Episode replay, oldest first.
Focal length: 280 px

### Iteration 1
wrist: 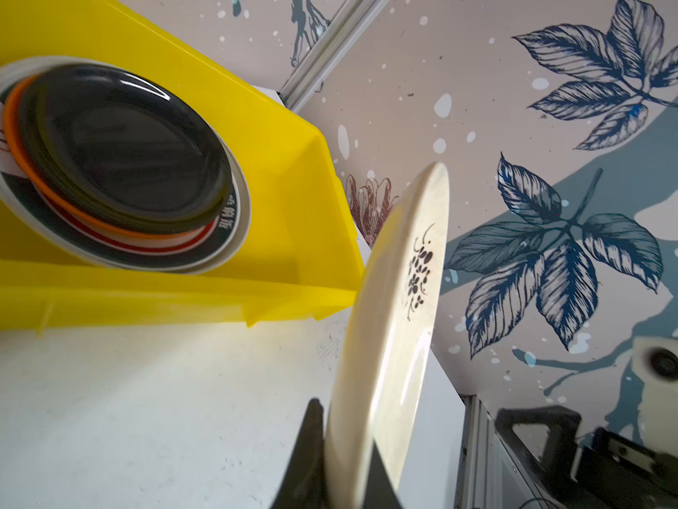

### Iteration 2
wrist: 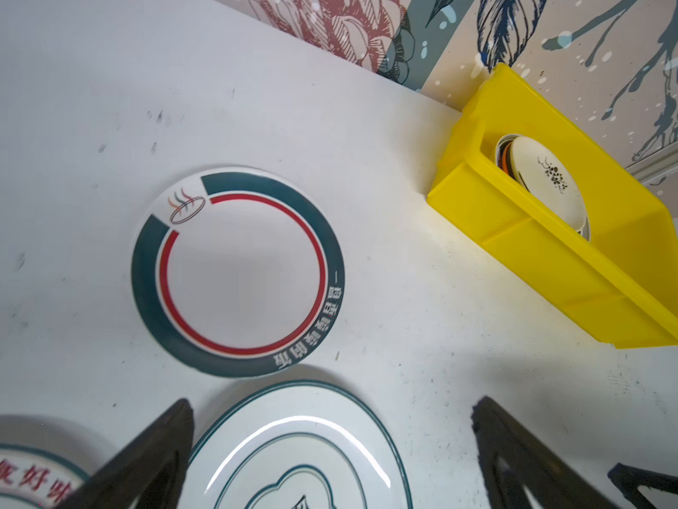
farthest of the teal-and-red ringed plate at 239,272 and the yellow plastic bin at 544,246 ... the yellow plastic bin
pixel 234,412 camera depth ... 0.203 meters
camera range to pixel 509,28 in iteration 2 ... 0.435 meters
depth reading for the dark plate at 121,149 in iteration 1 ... 0.231 meters
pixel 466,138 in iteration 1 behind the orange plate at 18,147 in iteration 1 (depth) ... 0.316 meters
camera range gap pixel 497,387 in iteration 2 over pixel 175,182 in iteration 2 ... 0.063 meters
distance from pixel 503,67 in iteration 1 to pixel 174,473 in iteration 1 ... 0.605 meters
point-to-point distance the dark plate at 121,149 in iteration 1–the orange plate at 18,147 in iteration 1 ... 0.063 meters
